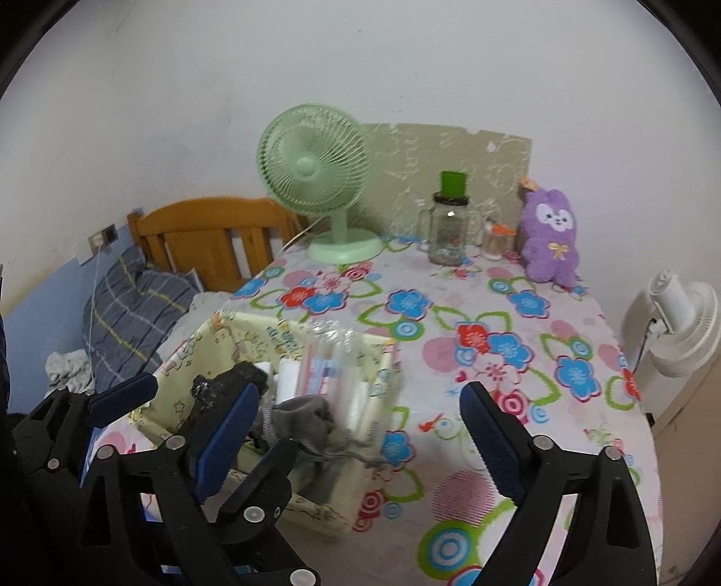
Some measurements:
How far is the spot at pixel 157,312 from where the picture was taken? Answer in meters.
0.758 m from the camera.
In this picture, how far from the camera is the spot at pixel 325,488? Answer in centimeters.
About 20.4 cm from the camera.
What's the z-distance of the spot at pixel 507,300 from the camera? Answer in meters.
It's roughly 0.434 m from the lens.
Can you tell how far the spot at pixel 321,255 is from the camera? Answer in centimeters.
Somewhere near 58.8 cm.
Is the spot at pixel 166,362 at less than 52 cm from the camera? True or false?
true
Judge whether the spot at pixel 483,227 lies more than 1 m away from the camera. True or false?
false
